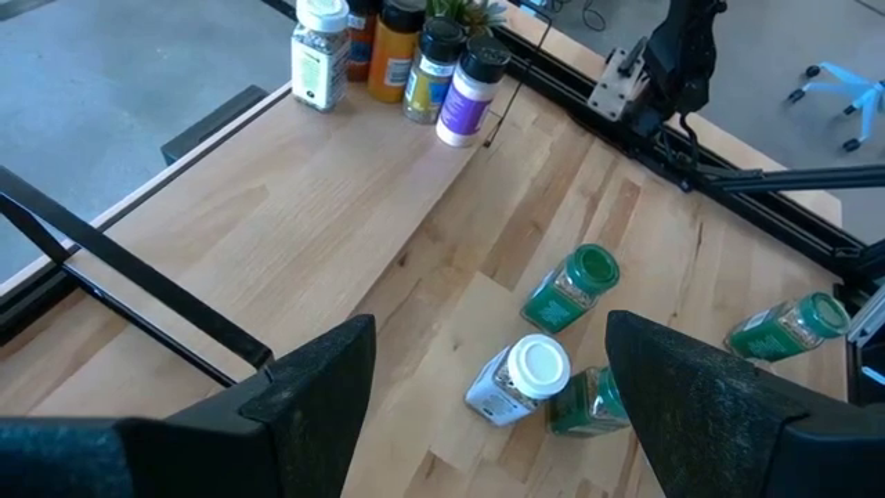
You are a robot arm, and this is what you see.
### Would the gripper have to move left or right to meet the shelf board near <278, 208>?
Left.

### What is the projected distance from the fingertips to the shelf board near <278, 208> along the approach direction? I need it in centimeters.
29.3 cm.

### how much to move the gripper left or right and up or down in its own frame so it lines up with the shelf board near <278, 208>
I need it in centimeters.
Left by 16.0 cm, then down by 4.4 cm.

